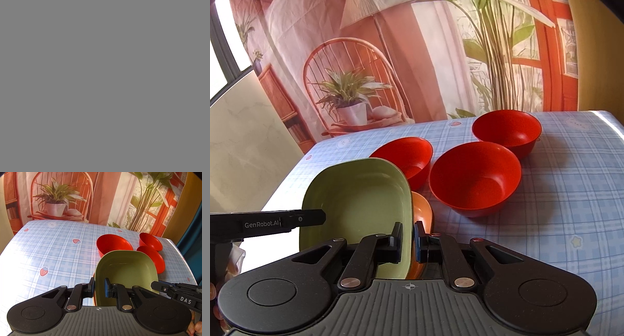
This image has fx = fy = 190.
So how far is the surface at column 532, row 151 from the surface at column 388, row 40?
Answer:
Best guess: 17.9 inches.
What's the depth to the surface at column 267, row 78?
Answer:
Maybe 25.7 inches.
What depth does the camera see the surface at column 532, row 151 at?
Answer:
11.0 inches from the camera.
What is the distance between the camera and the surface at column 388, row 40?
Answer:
16.7 inches or so.
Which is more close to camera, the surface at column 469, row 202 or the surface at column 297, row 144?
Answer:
It looks like the surface at column 469, row 202 is nearer.
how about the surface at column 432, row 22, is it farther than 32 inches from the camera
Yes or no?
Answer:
no
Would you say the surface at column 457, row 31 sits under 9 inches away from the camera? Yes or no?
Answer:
no
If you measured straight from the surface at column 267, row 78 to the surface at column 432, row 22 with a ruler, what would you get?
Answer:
My estimate is 31.8 inches.
